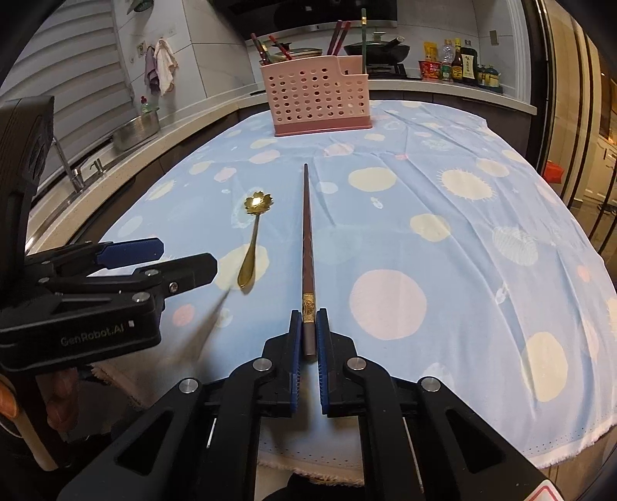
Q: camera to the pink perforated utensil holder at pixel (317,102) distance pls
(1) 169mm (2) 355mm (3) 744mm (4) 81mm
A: (2)
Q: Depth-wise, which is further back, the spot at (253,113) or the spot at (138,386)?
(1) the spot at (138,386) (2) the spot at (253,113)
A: (2)
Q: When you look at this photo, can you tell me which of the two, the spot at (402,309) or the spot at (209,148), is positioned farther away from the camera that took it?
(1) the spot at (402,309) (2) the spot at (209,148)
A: (2)
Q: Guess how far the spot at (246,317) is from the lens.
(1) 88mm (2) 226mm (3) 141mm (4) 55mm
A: (3)
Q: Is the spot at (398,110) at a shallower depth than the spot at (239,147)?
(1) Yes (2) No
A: (2)
